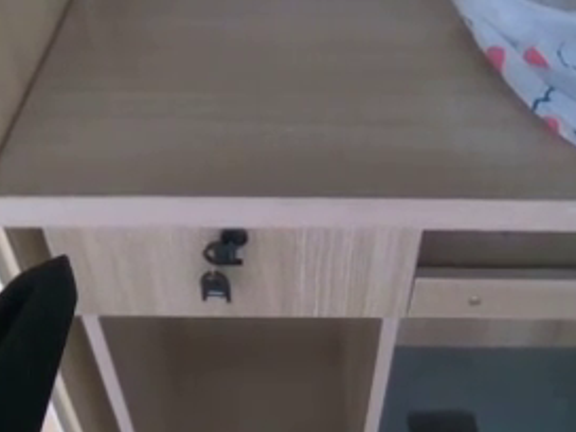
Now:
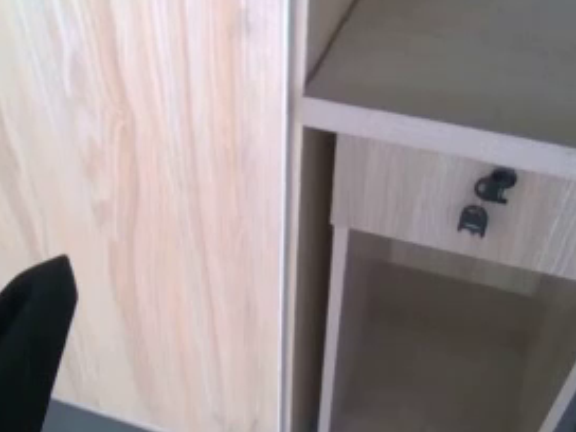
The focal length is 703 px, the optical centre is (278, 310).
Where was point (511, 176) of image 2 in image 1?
[241, 235]
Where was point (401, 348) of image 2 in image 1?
[219, 389]
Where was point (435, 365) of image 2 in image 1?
[256, 398]
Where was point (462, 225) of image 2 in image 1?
[206, 293]
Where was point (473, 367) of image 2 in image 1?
[294, 390]
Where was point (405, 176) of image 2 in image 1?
[132, 254]
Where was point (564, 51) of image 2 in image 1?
[274, 82]
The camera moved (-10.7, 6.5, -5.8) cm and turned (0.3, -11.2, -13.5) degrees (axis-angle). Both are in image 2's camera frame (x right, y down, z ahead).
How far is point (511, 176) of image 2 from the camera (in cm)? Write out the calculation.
Match in image 1: (241, 235)
Lens distortion: small
With the camera's turn undone = (241, 235) rotated by (-0.3, 11.2, 13.5) degrees = (396, 248)
Shift in x = 396 − 511 = -115 px
Pixels from centre = 396 − 278 = 118 px
Depth = (focal length × move right − pixels from centre × move ahead) ÷ shift = (703 × (-10.7) − 118 × (-5.8)) ÷ (-115) = (-7522.1 − (-684.4)) ÷ (-115) = -6837.7 ÷ (-115) = 59.5 cm
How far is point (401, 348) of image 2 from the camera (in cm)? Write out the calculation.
Match in image 1: (219, 389)
Lens distortion: small
With the camera's turn undone = (219, 389) rotated by (-0.3, 11.2, 13.5) degrees = (338, 393)
Shift in x = 338 − 401 = -63 px
Pixels from centre = 338 − 278 = 60 px
Depth = (focal length × move right − pixels from centre × move ahead) ÷ shift = (703 × (-10.7) − 60 × (-5.8)) ÷ (-63) = (-7522.1 − (-348)) ÷ (-63) = -7174.1 ÷ (-63) = 113.9 cm
